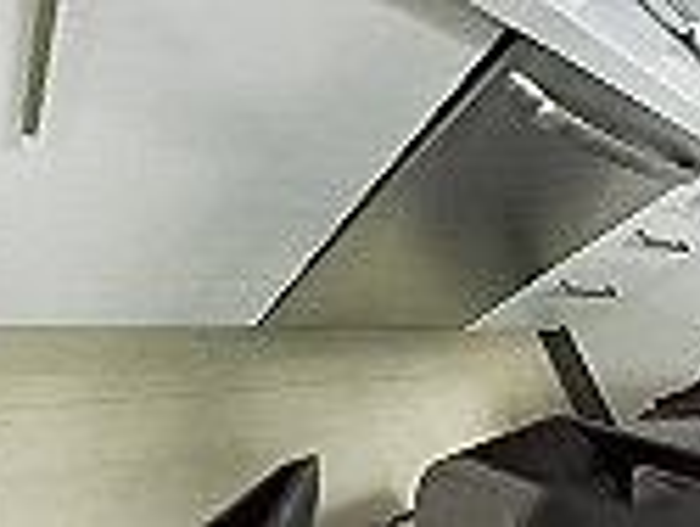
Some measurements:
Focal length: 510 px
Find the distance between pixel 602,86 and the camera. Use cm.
61.6 cm

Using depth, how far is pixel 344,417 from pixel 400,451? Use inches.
6.3 in

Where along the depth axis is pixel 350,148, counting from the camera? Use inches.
25.6 in

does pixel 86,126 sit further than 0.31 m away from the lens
yes

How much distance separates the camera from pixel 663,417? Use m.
0.659 m

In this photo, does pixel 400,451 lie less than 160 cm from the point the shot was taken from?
yes

